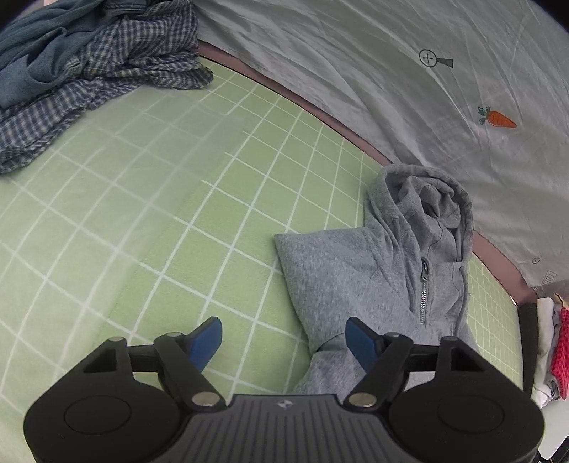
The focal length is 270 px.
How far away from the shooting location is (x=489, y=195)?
0.38m

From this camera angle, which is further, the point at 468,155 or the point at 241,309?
the point at 468,155

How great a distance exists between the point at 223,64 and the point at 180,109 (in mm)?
156

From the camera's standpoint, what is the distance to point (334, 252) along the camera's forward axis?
9.15 inches

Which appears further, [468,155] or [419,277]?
[468,155]

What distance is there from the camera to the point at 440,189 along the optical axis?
0.38 m

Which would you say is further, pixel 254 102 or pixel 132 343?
pixel 254 102

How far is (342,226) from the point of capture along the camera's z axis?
282mm

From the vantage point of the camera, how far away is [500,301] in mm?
485

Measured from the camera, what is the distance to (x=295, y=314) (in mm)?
211

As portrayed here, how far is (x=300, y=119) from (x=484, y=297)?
1.597 feet

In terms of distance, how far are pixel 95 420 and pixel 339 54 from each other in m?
0.44

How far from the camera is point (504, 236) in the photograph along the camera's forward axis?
0.44 m

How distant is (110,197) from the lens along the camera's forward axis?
17.2 cm

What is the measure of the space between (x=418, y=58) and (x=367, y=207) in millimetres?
237

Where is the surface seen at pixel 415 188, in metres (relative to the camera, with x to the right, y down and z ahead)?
(0.190, -0.102, 0.341)

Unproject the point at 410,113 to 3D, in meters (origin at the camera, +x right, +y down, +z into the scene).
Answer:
(0.194, -0.222, 0.328)

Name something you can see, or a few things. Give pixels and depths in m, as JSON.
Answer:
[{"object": "grey zip hoodie", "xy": [356, 271], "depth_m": 0.226}, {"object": "grey printed sheet", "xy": [391, 71], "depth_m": 0.289}, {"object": "green grid mat", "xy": [142, 214], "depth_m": 0.181}]
